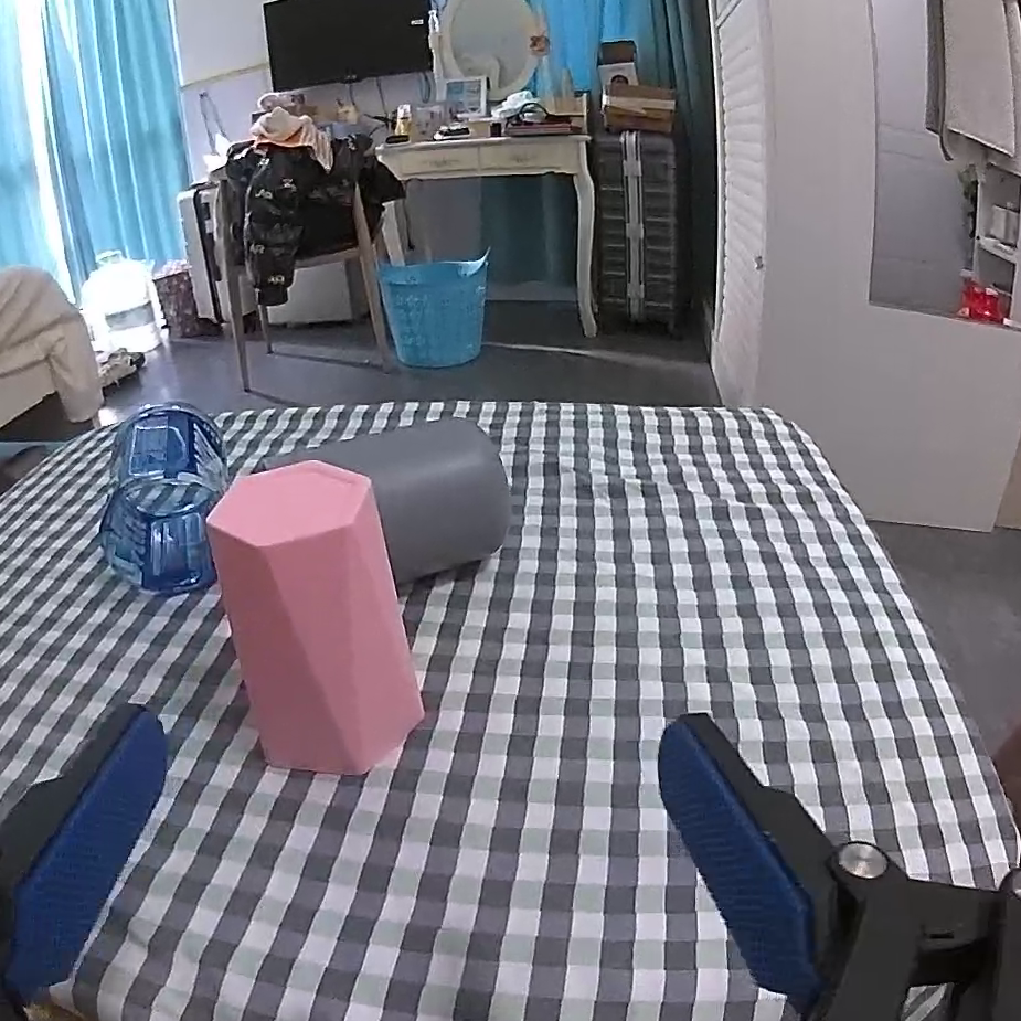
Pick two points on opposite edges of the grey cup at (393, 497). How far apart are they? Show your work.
Physical size ≈ 7.0 cm
Edges: (375, 433), (418, 582)
Size in the image = √((418 − 375)² + (582 − 433)²) = 155 px
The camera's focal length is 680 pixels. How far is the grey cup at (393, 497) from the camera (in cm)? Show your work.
Distance = focal length × physical size ÷ size in the image = 680 × 7.0 ÷ 155 = 30.7 cm
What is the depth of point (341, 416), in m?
0.494
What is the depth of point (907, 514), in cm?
111.9
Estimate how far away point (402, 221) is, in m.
2.493
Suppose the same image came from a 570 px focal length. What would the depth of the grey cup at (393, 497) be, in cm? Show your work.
Distance = focal length × physical size ÷ size in the image = 570 × 7.0 ÷ 155 = 25.7 cm
